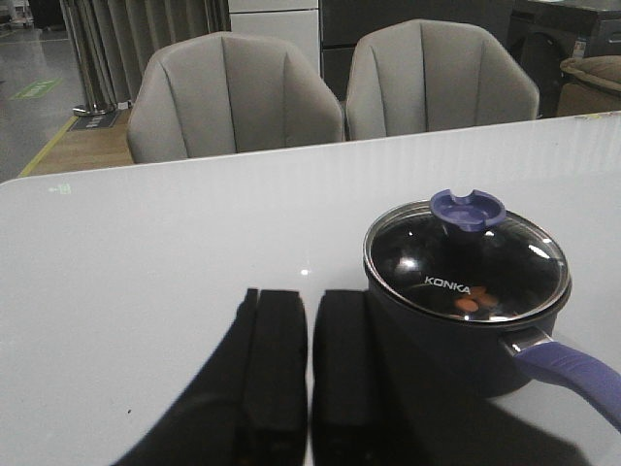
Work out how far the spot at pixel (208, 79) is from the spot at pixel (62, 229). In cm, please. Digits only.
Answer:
57.1
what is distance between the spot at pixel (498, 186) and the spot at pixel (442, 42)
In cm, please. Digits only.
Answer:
61.3
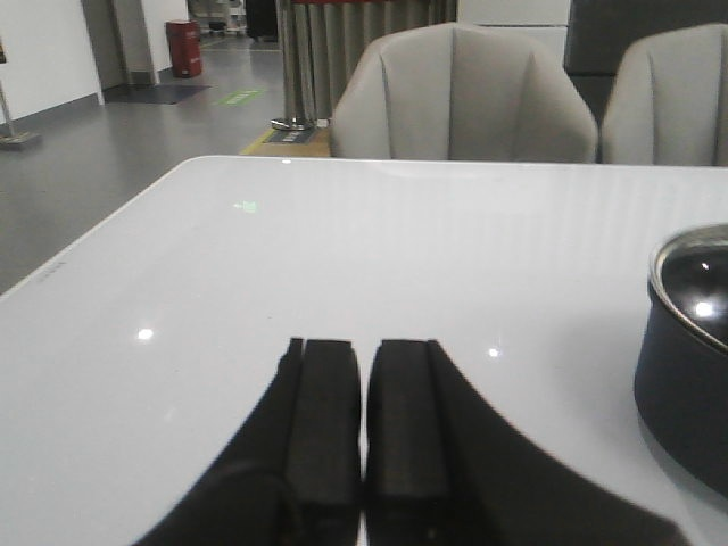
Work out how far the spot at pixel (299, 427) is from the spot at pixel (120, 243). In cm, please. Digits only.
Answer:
52.0
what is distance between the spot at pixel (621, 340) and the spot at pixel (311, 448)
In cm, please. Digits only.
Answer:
41.0
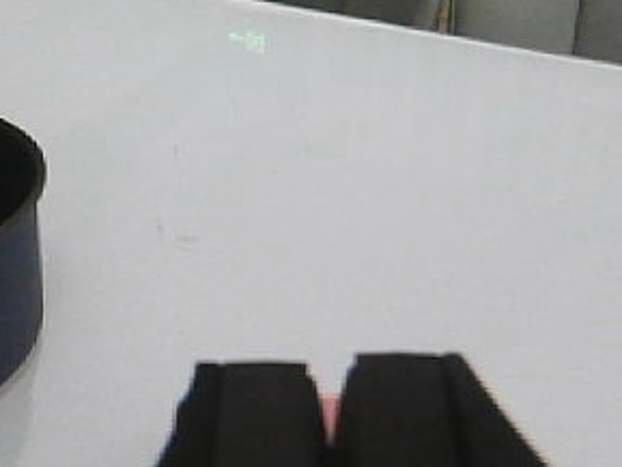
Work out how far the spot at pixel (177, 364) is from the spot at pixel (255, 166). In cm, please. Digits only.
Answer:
20.9
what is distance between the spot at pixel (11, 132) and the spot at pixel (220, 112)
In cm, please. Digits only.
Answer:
26.1
